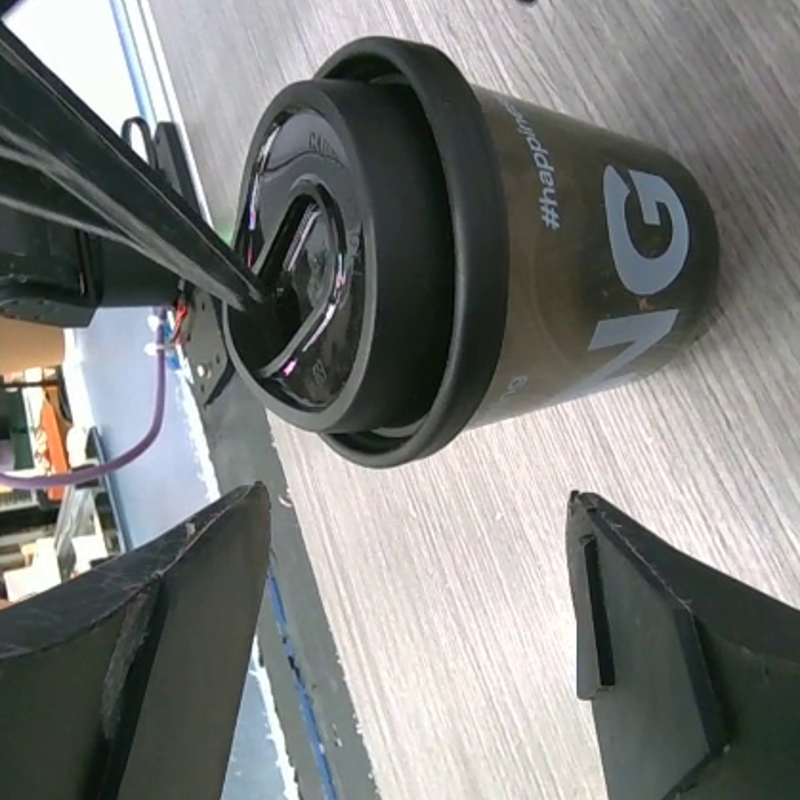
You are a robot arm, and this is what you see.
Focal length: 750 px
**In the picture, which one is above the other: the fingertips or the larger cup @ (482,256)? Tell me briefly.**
The larger cup @ (482,256) appears above the fingertips in the picture.

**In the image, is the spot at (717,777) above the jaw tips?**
No.

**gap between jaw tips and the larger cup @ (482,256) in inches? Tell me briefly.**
Around 2.1 inches, I'd say.

